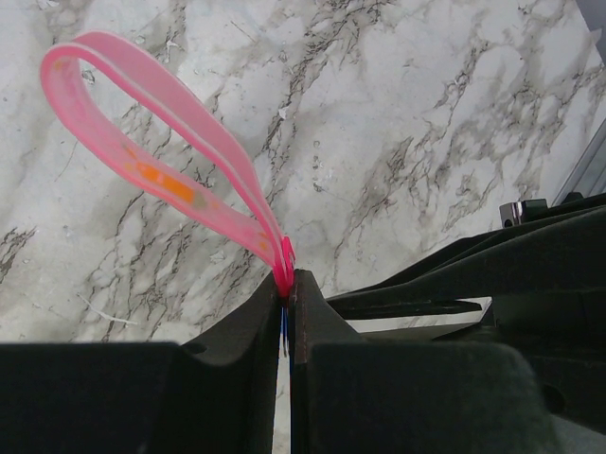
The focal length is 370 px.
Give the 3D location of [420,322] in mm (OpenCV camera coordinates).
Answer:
(112, 88, 361)

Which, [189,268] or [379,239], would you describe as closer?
[189,268]

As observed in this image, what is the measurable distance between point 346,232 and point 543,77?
12.32 inches

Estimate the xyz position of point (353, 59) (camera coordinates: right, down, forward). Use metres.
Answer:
(0.040, -0.147, 0.314)

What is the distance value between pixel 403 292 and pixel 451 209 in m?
0.279

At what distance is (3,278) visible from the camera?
0.734ft

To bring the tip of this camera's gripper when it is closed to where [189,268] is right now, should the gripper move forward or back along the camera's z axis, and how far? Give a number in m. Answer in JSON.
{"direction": "forward", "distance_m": 0.122}

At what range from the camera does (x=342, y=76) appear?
1.022 feet

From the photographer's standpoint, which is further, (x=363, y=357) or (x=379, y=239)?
(x=379, y=239)

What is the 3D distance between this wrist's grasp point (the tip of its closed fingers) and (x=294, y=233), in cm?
15.7

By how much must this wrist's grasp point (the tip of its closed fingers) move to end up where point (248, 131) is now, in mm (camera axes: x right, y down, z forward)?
(-37, -94, 132)

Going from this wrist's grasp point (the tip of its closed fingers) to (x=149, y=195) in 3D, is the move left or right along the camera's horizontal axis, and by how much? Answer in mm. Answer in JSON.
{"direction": "left", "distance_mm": 101}

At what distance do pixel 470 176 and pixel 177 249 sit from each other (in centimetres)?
29.7

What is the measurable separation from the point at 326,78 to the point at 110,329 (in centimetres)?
25.1

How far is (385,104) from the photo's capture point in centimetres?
33.2

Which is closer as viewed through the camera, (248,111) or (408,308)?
(408,308)

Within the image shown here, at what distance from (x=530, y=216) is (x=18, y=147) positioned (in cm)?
27.9

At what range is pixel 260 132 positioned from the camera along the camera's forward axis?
28.5 centimetres

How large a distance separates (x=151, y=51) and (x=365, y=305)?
0.739 ft

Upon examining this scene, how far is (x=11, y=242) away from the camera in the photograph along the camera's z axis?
0.735 ft

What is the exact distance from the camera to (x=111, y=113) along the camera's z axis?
241 mm

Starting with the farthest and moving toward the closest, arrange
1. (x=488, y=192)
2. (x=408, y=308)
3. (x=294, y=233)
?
(x=488, y=192), (x=294, y=233), (x=408, y=308)

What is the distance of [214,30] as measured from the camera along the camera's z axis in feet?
0.867

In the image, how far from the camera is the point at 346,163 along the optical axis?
1.050 ft

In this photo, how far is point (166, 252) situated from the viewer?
0.863 ft

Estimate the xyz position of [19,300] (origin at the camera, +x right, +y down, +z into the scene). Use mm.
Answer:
(-178, 42, 228)

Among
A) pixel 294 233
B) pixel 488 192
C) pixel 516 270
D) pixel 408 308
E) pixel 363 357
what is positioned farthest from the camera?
pixel 488 192
